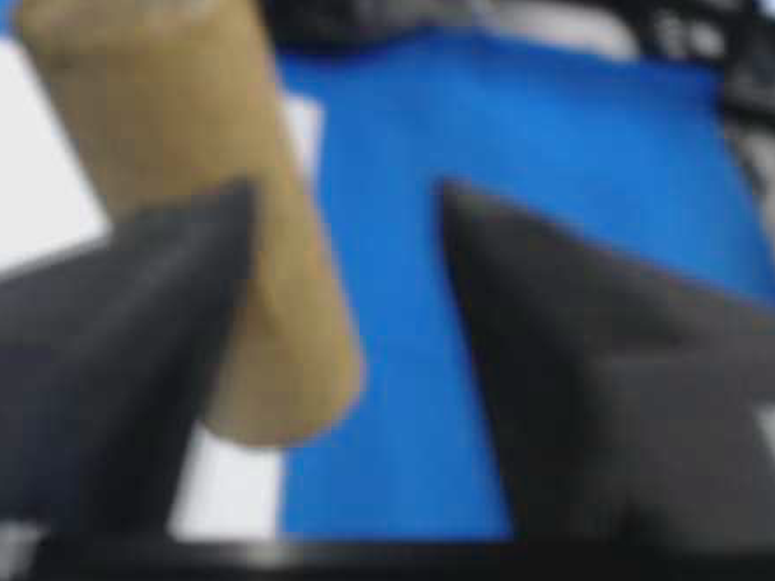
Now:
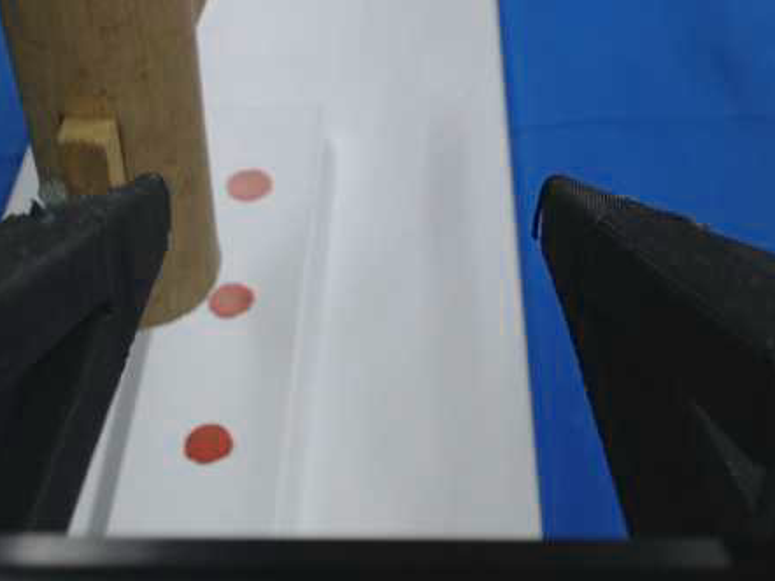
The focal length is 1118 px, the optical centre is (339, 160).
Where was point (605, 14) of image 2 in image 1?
[403, 247]
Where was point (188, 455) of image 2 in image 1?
out of view
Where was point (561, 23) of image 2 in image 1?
[362, 246]
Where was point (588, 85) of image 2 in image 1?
[376, 308]
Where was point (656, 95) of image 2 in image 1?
[436, 332]
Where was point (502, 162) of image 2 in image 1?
hidden
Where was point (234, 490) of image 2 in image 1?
out of view
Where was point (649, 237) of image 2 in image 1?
on the gripper
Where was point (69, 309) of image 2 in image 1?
on the gripper
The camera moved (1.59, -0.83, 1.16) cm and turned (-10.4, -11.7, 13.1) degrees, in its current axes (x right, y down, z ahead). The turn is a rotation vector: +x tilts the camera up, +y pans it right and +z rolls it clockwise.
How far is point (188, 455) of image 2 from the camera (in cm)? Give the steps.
Same point in image 1: out of view, so can't triangulate
Estimated depth ≈ 35.9 cm
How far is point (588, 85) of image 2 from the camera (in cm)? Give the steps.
Same point in image 1: (376, 308)
Lens distortion: small
Corrected for the turn = (376, 308) rotated by (10.4, 11.7, -13.1) degrees = (617, 67)
Shift in x = 617 - 588 = 29 px
Pixels from centre = 617 - 339 = 278 px
Depth = (focal length * move right - pixels from centre * move ahead) / shift = (1118 * 1.59 - 278 * 1.16) / 29 = (1777.62 - 322.48) / 29 = 1455.14 / 29 = 50.2 cm
